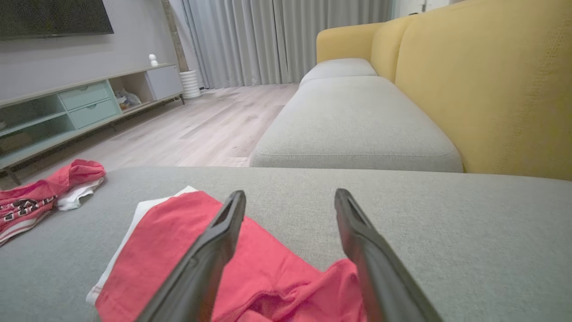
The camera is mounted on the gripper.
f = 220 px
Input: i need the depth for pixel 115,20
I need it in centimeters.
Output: 226.8 centimeters
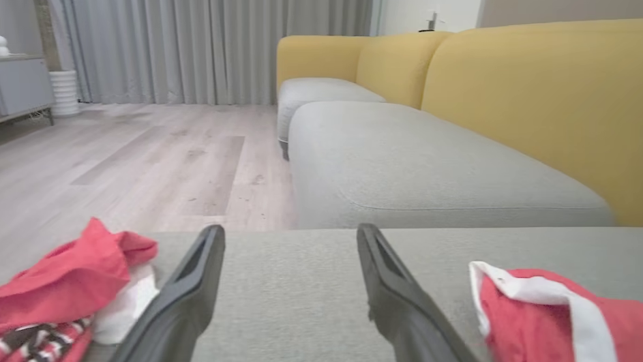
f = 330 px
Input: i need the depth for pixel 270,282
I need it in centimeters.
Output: 30.1 centimeters
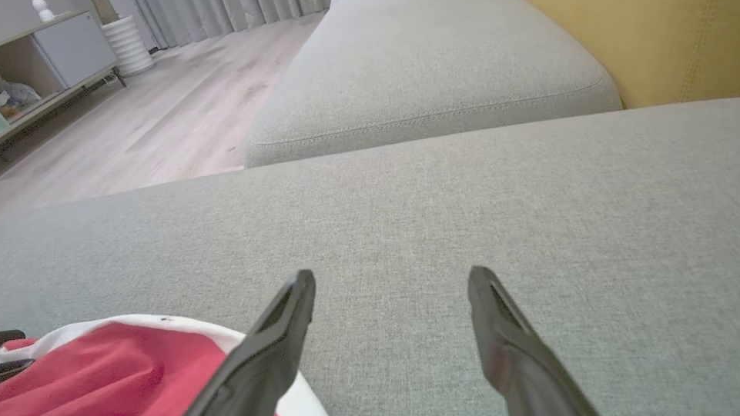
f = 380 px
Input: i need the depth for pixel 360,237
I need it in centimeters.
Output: 26.4 centimeters
